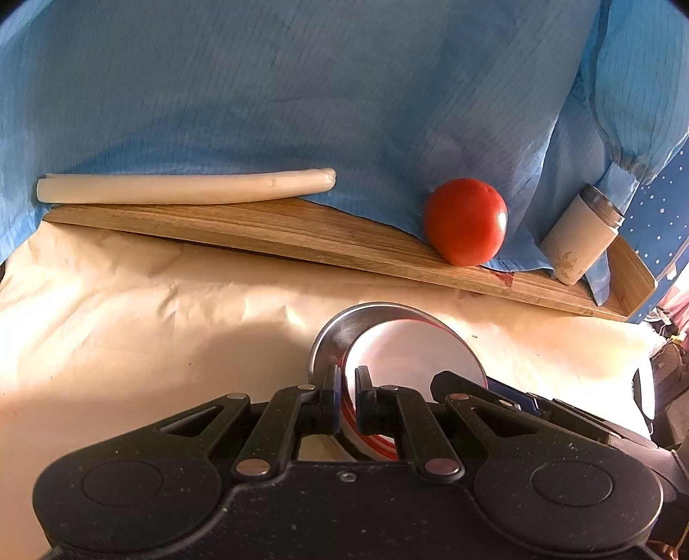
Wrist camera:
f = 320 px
the red-rimmed bowl located at <414, 358> observed depth:
19 cm
closer one (pixel <330, 417>, the pale long roll located at <185, 186>):
pixel <330, 417>
the crinkled cream paper located at <151, 310> distance from lens:
21 cm
the larger steel plate located at <334, 340> camera depth:
19 cm
pixel <419, 134> camera distance:
23 cm
